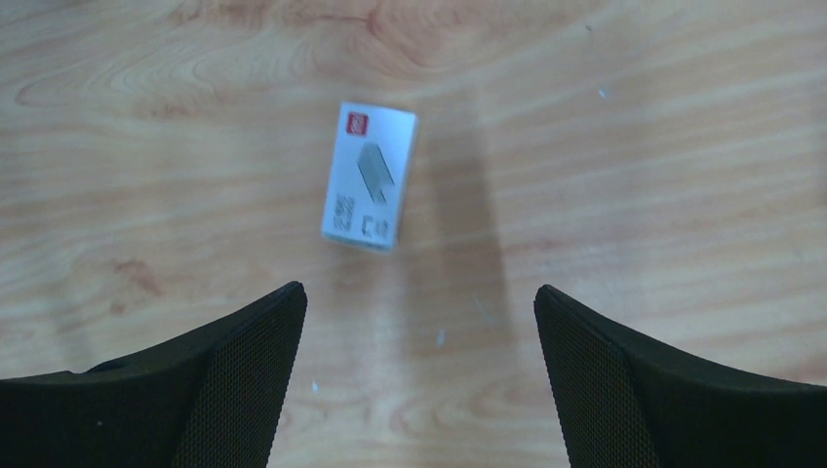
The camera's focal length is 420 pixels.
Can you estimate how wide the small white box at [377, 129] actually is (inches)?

It measures about 1.2 inches.

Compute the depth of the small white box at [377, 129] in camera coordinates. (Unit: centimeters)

About 16.5 centimeters from the camera.

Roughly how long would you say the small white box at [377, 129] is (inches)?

Somewhere around 2.2 inches.

